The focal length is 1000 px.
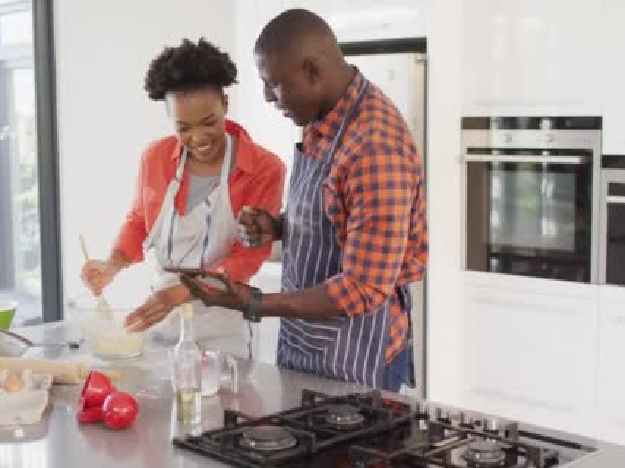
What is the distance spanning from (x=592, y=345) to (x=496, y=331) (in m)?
0.35

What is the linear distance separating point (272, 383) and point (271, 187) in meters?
0.68

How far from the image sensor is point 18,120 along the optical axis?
4463mm

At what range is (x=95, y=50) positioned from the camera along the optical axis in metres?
4.34

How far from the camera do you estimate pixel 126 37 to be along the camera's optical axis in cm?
441

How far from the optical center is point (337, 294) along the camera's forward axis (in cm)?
182

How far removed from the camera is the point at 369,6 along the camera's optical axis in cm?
365

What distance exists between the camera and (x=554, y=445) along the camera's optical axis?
155 cm

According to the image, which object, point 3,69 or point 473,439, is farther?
point 3,69

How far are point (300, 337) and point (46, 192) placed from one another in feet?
8.79

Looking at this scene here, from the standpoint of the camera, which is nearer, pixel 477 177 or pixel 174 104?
pixel 174 104

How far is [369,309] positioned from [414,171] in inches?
10.9

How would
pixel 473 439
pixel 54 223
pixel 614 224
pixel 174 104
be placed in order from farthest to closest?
pixel 54 223 > pixel 614 224 > pixel 174 104 > pixel 473 439

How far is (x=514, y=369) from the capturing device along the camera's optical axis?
346 cm

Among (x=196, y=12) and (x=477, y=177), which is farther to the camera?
(x=196, y=12)

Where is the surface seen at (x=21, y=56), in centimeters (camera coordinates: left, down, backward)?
(130, -79, -441)

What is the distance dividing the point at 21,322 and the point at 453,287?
2063 millimetres

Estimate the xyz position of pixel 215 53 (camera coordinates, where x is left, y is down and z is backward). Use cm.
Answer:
(23, -44, -240)

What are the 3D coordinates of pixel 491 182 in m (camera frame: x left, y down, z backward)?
(-0.62, -0.18, -3.50)

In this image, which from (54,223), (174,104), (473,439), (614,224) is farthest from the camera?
(54,223)

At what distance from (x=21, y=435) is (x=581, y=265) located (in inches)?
85.6

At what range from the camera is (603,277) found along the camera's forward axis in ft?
10.7

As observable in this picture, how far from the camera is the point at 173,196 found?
2500mm
